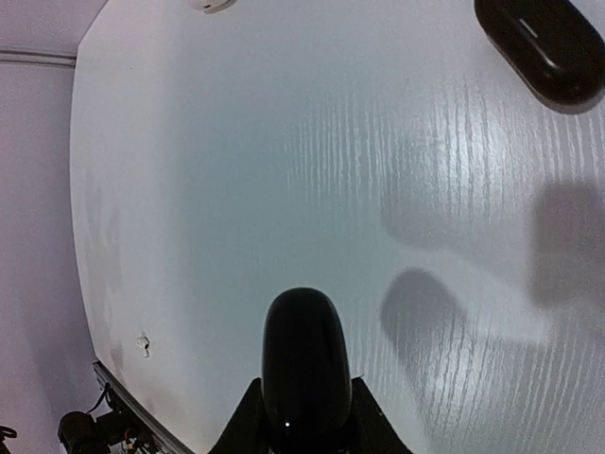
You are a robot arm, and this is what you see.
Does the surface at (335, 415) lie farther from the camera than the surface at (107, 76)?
Nope.
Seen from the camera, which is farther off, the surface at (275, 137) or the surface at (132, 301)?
surface at (132, 301)
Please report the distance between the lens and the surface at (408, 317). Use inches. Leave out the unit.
6.1
